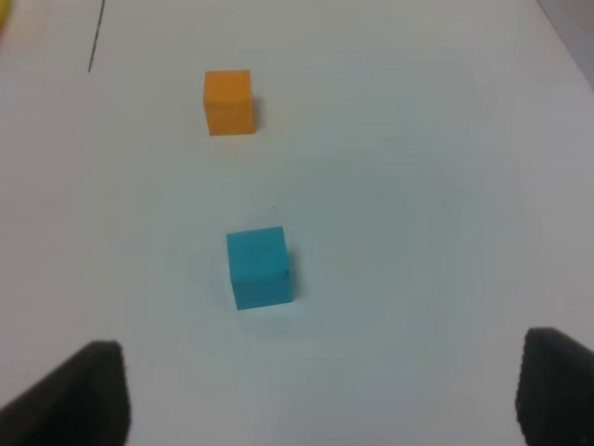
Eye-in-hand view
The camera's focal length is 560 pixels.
| Distance (point [250, 314], the matte orange cube at [229, 103]) (mm) | 186 |
| point [278, 179] distance from viewpoint (mm) | 471 |
| measured depth of point [393, 431] (mm) | 344 |
| excess range of point [496, 385] relative to point [79, 397] (mm) | 267 |
| far object the matte orange cube at [229, 103] vs point [250, 314] | matte orange cube at [229, 103] |
| point [308, 111] camera distance (mm) | 526 |
| point [11, 373] range from camera (mm) | 363 |
